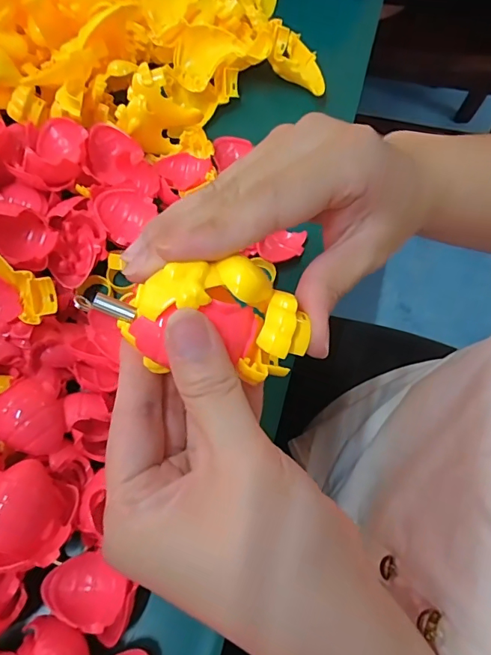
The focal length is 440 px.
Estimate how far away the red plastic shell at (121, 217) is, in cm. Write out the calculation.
Edge pixels: (97, 194), (140, 232)
Actual size ≈ 4.2 cm
Apparent size = √((140 − 97)² + (232 − 194)²) = 57 px
Depth = focal length × actual size ÷ apparent size = 440 × 4.2 ÷ 57 = 32.4 cm
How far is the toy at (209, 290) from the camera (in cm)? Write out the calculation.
Edge pixels: (74, 302), (275, 276)
Actual size ≈ 7.5 cm
Apparent size = √((275 − 74)² + (302 − 276)²) = 203 px
Depth = focal length × actual size ÷ apparent size = 440 × 7.5 ÷ 203 = 16.3 cm
